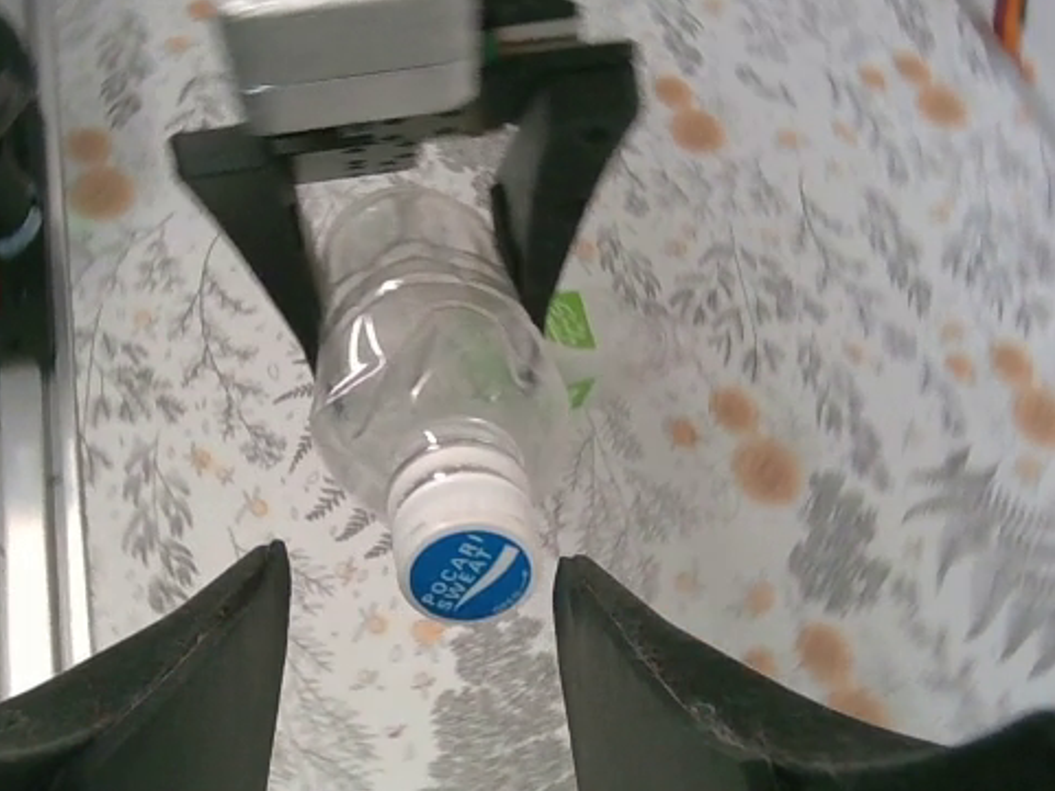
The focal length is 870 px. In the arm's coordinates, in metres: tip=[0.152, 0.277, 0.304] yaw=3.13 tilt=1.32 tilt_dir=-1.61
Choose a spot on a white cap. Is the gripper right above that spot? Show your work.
White cap: at (463, 520)
Spot straight below the gripper: (410, 610)
Error right in the image ≈ 0.009 m
Error up in the image ≈ 0.013 m
Image right, in the arm's axes = (cos(yaw), sin(yaw)) = (cos(3.13), sin(3.13)) = (-1.000, 0.012)
Image up, in the arm's axes = (-sin(yaw), cos(yaw)) = (-0.012, -1.000)
Move = error right × image right + error up × image up = 0.009 × (-1.000, 0.012) + 0.013 × (-0.012, -1.000) = (-0.009, -0.013) m
Goal = tip + move = (0.152, 0.277) + (-0.009, -0.013) = (0.143, 0.264) m
Length of the move = √((-0.009)² + (-0.013)²) = 0.016 m
Lined up (within 0.02 m)? 0.016 < 0.02, so yes
